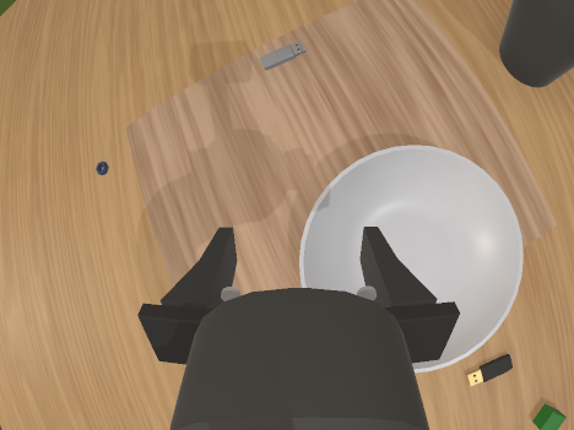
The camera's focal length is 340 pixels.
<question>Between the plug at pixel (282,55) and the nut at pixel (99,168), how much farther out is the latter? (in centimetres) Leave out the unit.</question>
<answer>4.6</answer>
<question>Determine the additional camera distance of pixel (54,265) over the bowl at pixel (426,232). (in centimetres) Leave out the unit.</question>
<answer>9.5</answer>
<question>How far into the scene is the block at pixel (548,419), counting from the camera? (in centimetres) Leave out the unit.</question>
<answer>18.8</answer>
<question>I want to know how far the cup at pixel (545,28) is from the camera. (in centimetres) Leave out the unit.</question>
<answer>15.6</answer>
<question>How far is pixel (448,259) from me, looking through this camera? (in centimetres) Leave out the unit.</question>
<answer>23.9</answer>
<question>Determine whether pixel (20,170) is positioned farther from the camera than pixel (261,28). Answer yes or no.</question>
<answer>Yes</answer>
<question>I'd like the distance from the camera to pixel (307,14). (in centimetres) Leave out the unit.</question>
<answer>29.2</answer>
